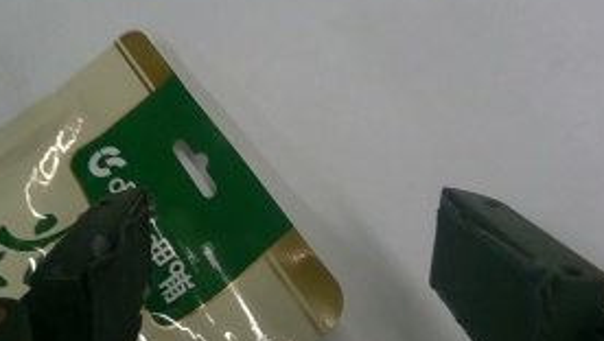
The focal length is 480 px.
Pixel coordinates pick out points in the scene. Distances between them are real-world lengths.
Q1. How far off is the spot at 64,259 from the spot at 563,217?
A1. 13.1 centimetres

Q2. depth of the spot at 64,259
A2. 6.8 centimetres

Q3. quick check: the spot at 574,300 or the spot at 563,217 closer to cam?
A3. The spot at 574,300

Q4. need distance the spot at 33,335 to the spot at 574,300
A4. 7.5 centimetres

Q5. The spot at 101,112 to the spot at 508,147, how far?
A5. 13.5 centimetres

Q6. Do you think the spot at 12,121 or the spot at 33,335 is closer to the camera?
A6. The spot at 33,335

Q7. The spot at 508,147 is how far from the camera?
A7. 15.1 centimetres

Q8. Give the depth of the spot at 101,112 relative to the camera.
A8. 16.5 centimetres

